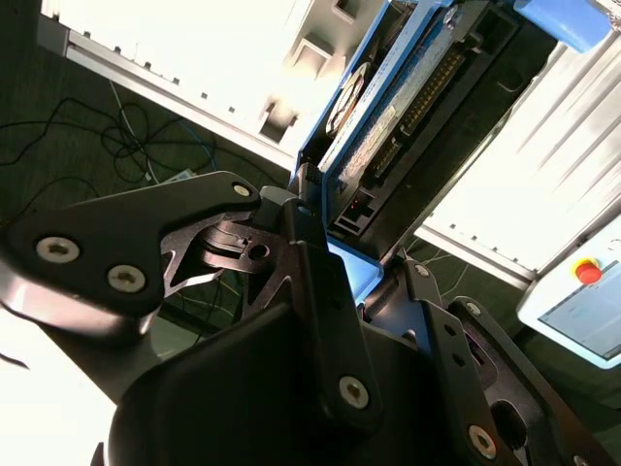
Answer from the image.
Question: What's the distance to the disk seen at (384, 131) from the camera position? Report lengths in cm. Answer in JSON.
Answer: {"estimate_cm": 13.1}

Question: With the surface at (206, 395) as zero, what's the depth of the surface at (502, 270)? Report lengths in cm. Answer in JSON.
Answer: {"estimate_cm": 54.7}

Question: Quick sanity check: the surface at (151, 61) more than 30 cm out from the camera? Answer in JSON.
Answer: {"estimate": true}

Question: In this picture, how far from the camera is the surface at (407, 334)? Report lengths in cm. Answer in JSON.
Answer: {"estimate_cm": 10.8}

